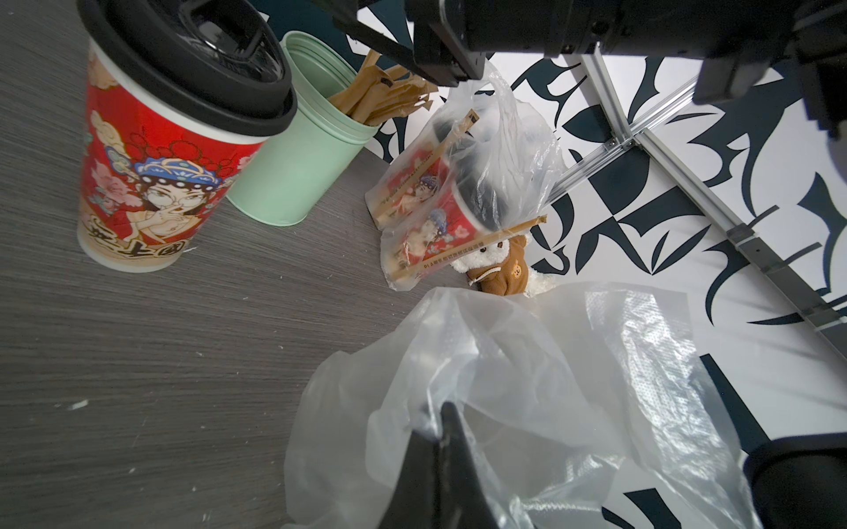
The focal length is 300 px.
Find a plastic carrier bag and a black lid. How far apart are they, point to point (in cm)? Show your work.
Plastic carrier bag: pixel (469, 203), depth ≈ 34.9 cm
Black lid: pixel (198, 50), depth ≈ 12.8 cm
Offset across the image ≈ 14.7 cm
Depth offset = 34.9 − 12.8 = 22.1 cm
Total distance = √(offset across the image² + depth offset²) = √(14.7² + 22.1²) = 26.5 cm
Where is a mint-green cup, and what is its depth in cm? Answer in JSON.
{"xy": [301, 160], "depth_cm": 27.9}
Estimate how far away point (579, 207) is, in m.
0.79
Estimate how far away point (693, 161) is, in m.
0.65
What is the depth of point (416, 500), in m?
0.06
